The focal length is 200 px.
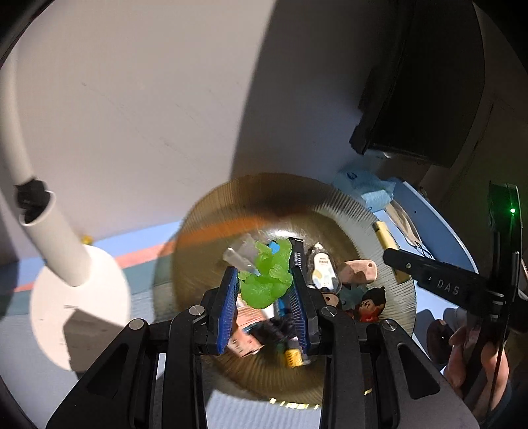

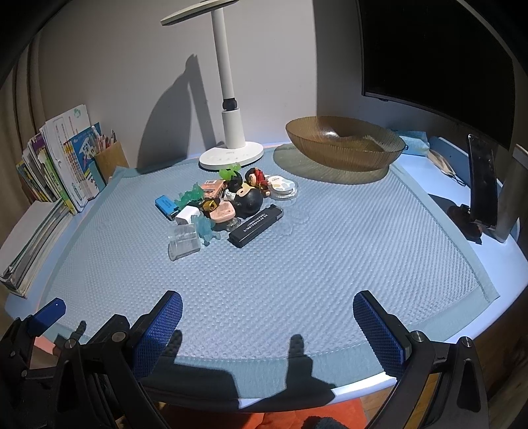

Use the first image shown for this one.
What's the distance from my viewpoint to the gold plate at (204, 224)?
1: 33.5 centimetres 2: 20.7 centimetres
2: 20.7 centimetres
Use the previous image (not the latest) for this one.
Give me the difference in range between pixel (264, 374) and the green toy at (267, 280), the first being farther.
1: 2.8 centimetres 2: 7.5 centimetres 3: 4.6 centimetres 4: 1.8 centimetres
3: 4.6 centimetres
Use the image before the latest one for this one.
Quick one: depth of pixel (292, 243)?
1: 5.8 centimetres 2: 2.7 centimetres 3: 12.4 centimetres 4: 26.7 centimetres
4: 26.7 centimetres
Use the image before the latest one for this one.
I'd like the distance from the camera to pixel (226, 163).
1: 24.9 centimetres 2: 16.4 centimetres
1: 24.9 centimetres
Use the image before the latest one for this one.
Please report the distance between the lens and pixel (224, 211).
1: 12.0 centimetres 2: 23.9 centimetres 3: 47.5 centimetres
2: 23.9 centimetres
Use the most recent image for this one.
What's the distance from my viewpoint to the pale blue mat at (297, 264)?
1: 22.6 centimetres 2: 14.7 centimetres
1: 22.6 centimetres
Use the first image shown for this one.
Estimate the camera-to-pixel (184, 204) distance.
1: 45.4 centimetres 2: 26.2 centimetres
2: 26.2 centimetres
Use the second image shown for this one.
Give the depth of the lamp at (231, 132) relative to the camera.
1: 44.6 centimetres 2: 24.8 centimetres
1: 44.6 centimetres
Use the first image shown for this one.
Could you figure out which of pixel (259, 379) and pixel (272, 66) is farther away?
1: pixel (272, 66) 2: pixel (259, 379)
1: pixel (272, 66)
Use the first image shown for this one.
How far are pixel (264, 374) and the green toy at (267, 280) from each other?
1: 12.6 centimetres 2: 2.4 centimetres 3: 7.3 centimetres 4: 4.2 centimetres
1: 12.6 centimetres
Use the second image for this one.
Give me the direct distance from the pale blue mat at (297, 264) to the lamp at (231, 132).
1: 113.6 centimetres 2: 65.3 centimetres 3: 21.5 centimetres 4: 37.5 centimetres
4: 37.5 centimetres
